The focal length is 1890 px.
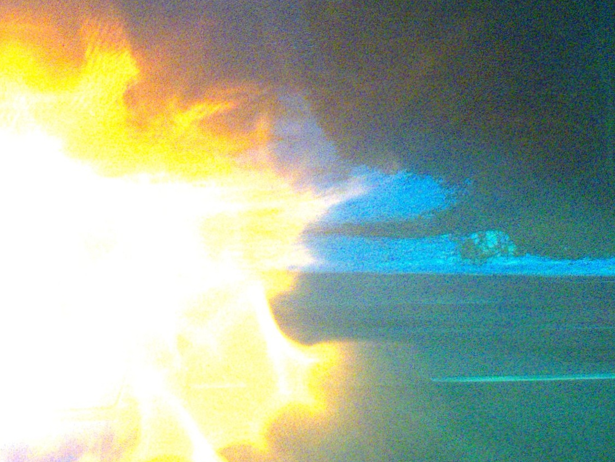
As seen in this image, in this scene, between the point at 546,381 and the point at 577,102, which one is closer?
the point at 546,381

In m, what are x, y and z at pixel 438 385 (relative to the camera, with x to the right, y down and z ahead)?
(0.93, 1.10, 13.55)

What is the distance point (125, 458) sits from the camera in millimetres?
7865

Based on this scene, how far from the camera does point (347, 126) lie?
153ft

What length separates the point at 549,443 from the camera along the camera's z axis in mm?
10790

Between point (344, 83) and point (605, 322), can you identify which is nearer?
point (605, 322)

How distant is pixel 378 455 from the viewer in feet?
33.7

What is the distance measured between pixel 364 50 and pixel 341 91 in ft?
4.55

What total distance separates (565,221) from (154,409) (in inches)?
1001

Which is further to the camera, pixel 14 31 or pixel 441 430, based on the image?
pixel 441 430

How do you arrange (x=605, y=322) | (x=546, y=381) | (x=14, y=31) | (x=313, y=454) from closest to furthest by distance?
(x=14, y=31)
(x=313, y=454)
(x=546, y=381)
(x=605, y=322)

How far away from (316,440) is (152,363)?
3038mm

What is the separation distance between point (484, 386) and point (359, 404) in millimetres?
1566

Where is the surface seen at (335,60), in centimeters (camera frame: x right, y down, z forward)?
(75, -453, 5092)

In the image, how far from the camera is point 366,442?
35.4 feet

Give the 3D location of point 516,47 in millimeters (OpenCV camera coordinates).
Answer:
(5037, -4395, 45874)

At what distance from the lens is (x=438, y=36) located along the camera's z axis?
4510 cm

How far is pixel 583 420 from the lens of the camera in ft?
37.9

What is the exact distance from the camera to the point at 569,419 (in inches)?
466

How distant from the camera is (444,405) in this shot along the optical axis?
1239cm

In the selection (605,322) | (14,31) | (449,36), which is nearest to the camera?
(14,31)

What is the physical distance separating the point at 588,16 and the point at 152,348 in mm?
38456

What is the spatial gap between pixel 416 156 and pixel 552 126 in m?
3.44
